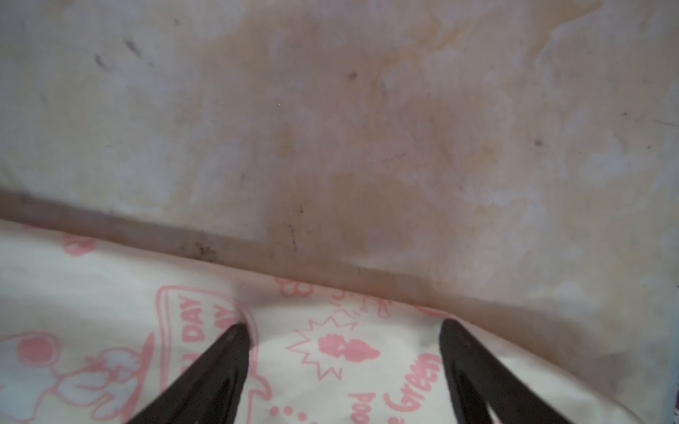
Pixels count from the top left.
Question: How far is pixel (468, 90) from me, looking through this camera? (in cm)
Answer: 8.4

Question: How far is pixel (329, 235) from me, looking through this camera? (in cm)
Answer: 9.1

Question: How far is pixel (158, 141) from me, looking through this camera? (in cm)
Answer: 8.0

Question: How far is pixel (598, 193) from me, looking through this camera? (in cm)
Answer: 9.7

